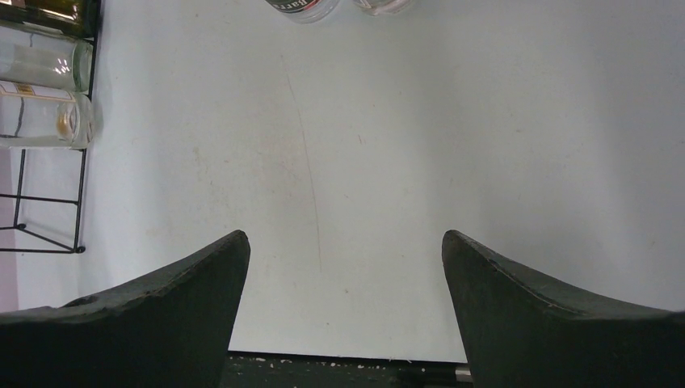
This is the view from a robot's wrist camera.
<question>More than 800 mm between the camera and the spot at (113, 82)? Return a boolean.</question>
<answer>False</answer>
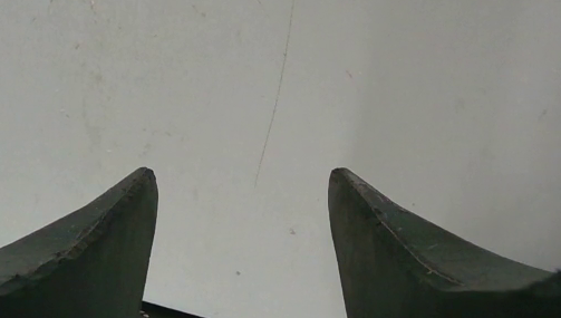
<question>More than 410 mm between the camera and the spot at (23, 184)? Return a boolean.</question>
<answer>False</answer>
